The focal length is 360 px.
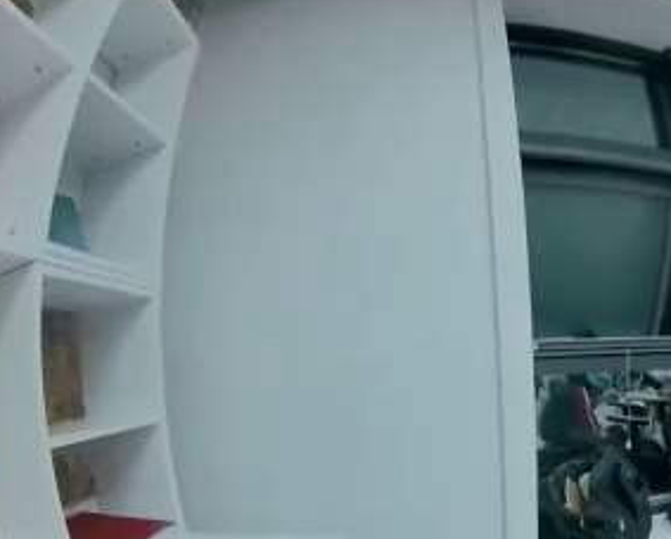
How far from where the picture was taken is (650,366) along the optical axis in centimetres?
95.4

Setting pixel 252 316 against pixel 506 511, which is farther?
pixel 252 316

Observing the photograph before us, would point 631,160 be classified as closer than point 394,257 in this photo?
No

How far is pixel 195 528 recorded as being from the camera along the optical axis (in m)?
0.974

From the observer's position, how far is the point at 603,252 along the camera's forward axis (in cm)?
126.3

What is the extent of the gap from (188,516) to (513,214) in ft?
4.418

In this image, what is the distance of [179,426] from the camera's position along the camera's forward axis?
3.467ft

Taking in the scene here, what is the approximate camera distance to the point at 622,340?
1009 mm

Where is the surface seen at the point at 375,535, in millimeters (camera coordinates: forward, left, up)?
(823, -64, -724)

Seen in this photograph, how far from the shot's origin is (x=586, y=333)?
1.202 m

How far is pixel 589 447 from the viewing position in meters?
1.001

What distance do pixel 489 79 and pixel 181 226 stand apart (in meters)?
1.064

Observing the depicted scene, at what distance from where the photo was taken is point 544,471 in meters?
0.963

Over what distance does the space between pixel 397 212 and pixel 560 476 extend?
1025 millimetres

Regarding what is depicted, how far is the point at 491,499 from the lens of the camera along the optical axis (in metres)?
0.769

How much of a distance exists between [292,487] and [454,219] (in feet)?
2.912

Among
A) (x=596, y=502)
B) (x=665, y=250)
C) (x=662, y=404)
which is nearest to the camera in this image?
(x=596, y=502)

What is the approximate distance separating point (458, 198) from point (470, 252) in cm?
16.7

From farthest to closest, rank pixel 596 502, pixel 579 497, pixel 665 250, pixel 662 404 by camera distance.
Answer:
pixel 665 250 → pixel 662 404 → pixel 579 497 → pixel 596 502

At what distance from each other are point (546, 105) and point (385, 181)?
105.4 cm

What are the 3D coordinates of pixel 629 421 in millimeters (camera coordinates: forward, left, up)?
(1007, -1153, -557)

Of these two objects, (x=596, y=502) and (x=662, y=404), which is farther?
(x=662, y=404)

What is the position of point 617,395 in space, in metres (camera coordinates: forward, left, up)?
(1.038, -1.081, -0.442)
